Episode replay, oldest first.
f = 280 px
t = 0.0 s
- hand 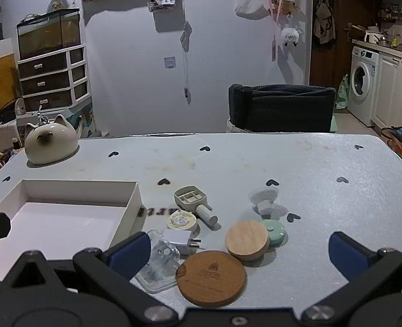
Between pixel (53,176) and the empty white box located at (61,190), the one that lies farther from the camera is pixel (53,176).
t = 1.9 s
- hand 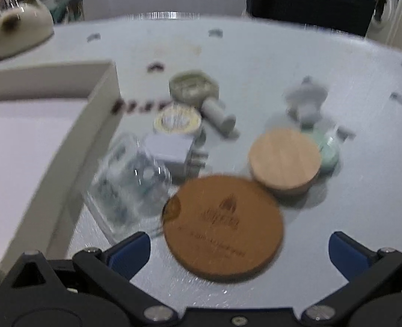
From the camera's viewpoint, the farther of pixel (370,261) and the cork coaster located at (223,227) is the cork coaster located at (223,227).
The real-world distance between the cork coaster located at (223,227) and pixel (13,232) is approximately 199 millimetres.
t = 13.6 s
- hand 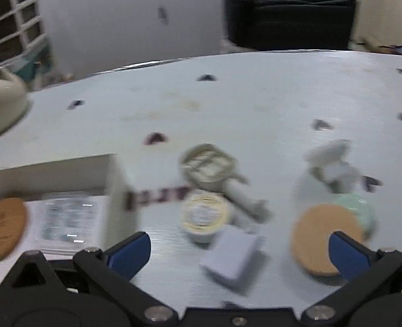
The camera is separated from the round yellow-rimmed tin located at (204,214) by 265 millimetres.
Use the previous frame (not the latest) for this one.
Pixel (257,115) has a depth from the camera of 319 millimetres.
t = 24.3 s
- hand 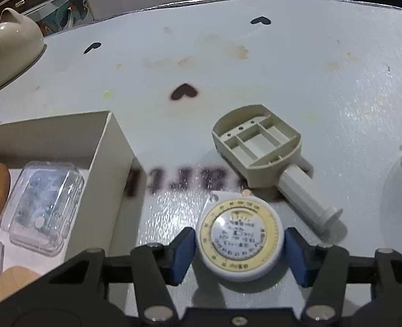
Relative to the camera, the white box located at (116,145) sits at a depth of 192 millimetres.
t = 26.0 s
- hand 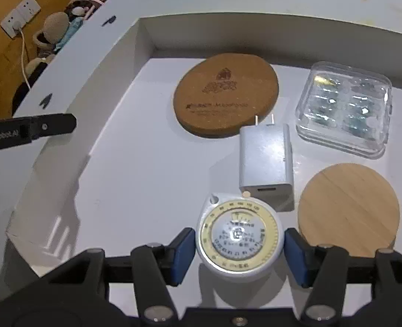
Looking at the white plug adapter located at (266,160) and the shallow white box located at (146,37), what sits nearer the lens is the white plug adapter.
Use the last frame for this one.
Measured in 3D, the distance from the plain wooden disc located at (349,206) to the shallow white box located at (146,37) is 282 millimetres.
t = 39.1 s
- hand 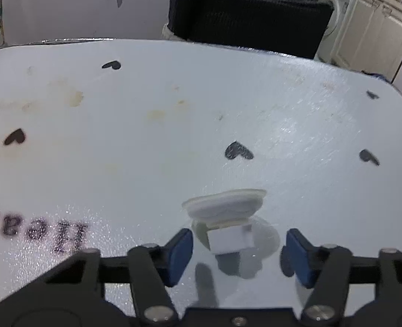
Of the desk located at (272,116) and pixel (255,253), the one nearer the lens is pixel (255,253).
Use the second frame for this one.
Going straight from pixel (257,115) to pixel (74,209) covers 225 millimetres.
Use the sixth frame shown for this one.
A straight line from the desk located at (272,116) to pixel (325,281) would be 263 millimetres long.
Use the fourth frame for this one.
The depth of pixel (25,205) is 214 millimetres.
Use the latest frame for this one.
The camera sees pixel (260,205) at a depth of 173 millimetres.
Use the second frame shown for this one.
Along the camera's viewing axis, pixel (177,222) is 219 millimetres out.
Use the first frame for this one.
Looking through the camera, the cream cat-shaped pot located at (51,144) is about 707 millimetres away.
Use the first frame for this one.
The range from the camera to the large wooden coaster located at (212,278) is 360 millimetres.
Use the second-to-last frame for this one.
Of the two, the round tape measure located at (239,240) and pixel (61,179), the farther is pixel (61,179).
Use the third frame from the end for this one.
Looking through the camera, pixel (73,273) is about 79 millimetres away.
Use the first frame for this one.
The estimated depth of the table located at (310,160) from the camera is 628 millimetres.
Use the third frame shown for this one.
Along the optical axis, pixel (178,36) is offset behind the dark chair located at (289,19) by 460 millimetres.
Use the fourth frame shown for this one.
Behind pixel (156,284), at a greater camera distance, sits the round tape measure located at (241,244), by 58 millimetres.
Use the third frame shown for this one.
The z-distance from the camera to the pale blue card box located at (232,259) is 223 millimetres.
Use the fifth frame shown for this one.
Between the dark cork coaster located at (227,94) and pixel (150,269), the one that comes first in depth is pixel (150,269).
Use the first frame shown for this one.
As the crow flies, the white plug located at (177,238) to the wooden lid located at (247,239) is 108 millimetres.
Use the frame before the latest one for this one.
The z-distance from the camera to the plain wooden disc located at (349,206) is 151 millimetres.
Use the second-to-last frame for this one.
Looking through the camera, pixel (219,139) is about 227 millimetres away.
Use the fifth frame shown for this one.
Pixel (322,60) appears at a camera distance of 226 millimetres.
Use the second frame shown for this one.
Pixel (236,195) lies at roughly 233 millimetres from the camera.
